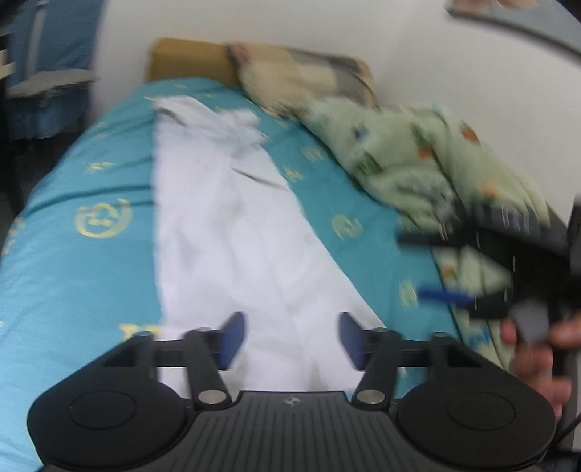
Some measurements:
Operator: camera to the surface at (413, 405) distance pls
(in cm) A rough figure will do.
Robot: 5 centimeters
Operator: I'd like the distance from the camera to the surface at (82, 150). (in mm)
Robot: 394 millimeters
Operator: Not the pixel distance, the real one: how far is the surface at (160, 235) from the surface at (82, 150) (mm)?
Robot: 333 millimeters
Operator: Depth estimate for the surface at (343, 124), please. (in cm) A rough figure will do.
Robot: 67 centimeters
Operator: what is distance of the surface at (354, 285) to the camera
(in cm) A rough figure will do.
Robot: 38 centimeters
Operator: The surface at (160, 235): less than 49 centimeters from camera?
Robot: yes
